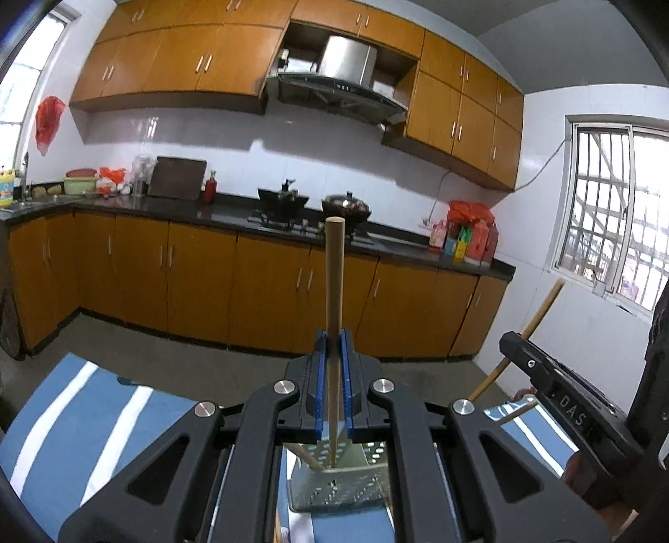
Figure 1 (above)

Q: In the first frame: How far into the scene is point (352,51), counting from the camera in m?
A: 1.22
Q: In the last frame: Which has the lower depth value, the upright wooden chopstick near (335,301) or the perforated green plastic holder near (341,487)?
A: upright wooden chopstick
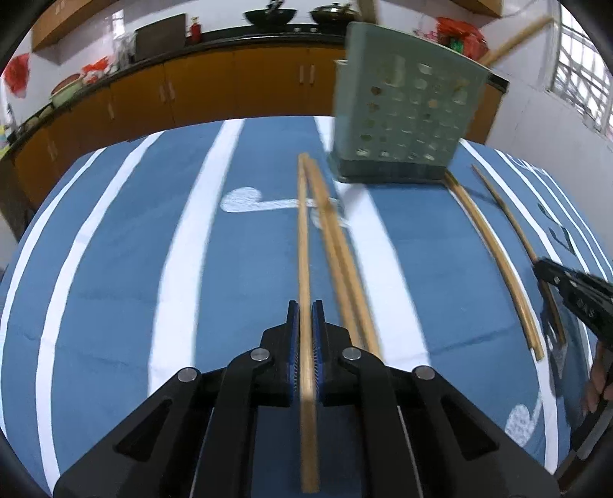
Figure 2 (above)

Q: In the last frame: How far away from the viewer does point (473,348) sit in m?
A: 0.12
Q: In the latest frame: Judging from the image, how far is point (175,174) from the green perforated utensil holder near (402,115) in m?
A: 0.23
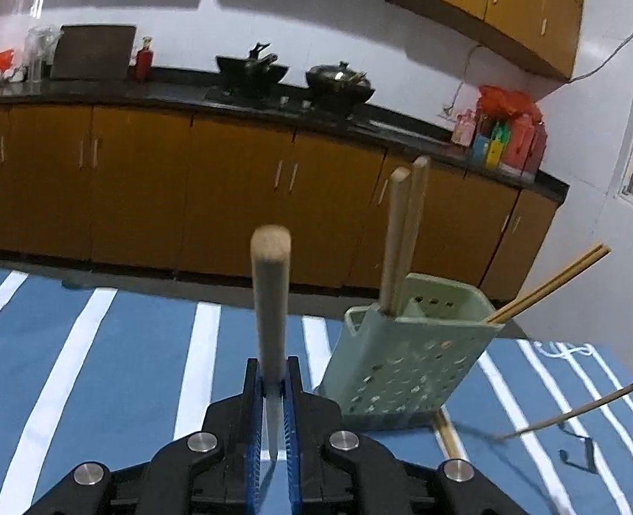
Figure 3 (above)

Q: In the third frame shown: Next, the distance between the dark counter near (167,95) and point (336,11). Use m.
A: 1.01
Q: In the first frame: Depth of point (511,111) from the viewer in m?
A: 1.48
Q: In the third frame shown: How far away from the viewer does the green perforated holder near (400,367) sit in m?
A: 0.30
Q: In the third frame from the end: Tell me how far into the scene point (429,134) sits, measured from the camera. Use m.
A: 1.45
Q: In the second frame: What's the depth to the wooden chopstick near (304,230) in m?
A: 0.17
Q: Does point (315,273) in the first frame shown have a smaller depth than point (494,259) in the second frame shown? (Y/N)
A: N.
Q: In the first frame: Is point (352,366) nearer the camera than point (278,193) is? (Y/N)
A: Y.
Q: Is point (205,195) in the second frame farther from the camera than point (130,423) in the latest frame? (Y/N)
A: N.
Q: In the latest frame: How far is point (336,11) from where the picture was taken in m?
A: 1.60
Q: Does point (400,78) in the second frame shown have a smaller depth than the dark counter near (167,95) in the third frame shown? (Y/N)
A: Y.
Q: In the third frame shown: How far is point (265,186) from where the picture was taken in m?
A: 1.40
